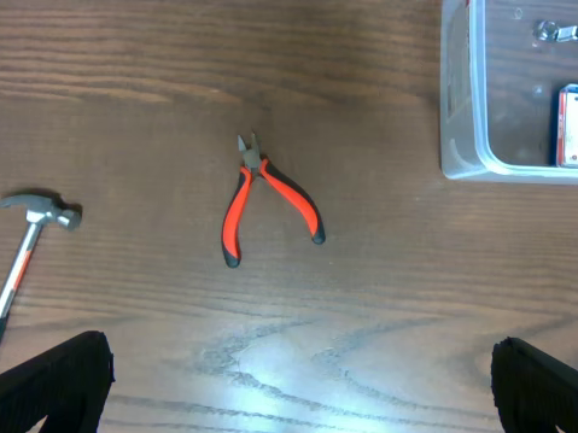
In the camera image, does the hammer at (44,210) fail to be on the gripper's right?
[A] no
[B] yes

B

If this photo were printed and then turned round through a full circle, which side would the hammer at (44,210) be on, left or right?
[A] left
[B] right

A

